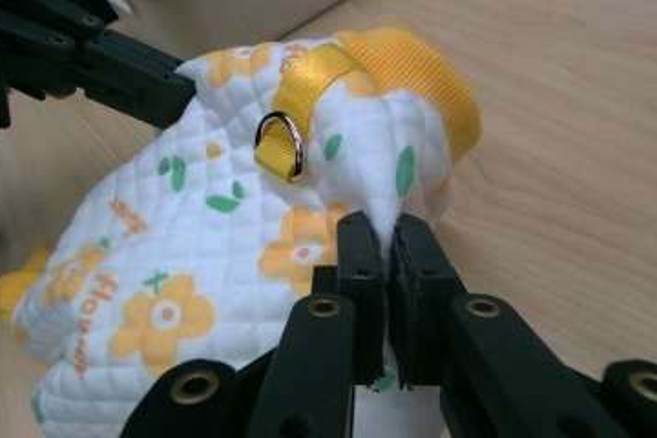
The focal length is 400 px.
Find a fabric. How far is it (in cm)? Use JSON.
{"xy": [168, 287], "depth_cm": 9.8}
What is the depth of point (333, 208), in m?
0.098
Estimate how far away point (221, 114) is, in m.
0.129
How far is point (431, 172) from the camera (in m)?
0.103
